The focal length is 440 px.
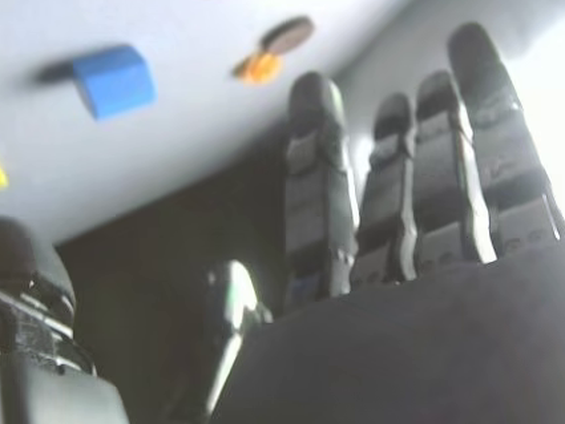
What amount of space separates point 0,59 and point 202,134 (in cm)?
28.9

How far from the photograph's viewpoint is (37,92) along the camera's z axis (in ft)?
0.847

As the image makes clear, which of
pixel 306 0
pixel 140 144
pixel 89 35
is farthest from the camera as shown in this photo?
pixel 140 144

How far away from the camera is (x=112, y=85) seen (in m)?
0.245

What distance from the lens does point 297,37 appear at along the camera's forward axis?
0.350m

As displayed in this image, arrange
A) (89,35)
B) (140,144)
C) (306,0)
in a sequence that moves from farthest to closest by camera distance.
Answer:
(140,144) → (306,0) → (89,35)

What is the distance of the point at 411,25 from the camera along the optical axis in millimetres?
438

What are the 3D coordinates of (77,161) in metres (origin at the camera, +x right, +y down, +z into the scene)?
(-0.162, -0.040, 0.385)

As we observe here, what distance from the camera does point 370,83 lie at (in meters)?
0.514

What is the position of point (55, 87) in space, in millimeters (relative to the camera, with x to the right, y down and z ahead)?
(-121, -68, 262)

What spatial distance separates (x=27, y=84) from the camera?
24.7 cm

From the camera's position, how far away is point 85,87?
0.241 meters

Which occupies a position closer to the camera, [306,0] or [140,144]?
[306,0]

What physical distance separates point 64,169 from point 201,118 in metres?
0.128

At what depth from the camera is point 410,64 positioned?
17.79 inches

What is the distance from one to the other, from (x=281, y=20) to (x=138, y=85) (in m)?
0.123

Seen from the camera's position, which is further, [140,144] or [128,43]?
[140,144]

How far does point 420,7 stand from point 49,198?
394 millimetres

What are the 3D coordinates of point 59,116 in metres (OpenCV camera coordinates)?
(-0.136, -0.059, 0.298)

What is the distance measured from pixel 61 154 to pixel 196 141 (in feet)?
0.581

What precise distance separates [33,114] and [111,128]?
0.077 m

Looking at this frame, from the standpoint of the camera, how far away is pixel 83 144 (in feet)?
1.181

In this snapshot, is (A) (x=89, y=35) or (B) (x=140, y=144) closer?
(A) (x=89, y=35)
